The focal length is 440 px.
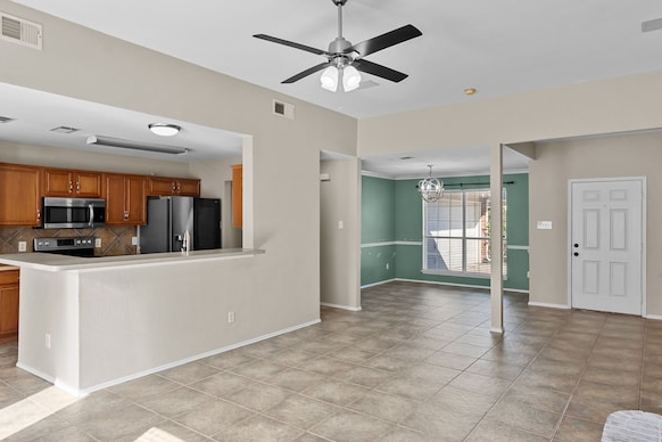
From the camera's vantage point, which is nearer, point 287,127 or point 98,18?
point 98,18

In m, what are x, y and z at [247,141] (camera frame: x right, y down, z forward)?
(-0.93, -0.88, 4.80)

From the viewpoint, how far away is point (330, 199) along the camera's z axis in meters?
6.71

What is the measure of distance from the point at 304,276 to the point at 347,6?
10.9 ft

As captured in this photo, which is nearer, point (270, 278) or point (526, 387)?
point (526, 387)

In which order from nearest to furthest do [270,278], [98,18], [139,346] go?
[98,18] → [139,346] → [270,278]

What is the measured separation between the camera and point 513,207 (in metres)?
8.33

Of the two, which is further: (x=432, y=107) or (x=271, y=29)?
(x=432, y=107)

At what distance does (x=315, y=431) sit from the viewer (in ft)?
9.26

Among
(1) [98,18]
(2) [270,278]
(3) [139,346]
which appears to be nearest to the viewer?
(1) [98,18]

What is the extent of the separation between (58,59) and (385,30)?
2469 millimetres

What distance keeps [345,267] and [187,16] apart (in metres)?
4.22

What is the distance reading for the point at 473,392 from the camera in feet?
11.3

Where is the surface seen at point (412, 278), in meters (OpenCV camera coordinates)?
(1.79, 1.26, 9.62)

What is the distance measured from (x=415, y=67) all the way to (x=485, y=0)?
50.2 inches

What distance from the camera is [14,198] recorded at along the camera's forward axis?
16.6 feet

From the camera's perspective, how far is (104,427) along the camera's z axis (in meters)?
2.84

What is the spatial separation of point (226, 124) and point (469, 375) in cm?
334

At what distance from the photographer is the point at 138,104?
371cm

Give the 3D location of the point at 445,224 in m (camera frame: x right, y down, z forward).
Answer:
(2.43, 0.08, 9.31)

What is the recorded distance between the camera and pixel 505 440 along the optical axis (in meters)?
2.72

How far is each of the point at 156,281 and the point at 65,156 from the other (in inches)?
121

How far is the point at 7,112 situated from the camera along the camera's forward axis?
376cm
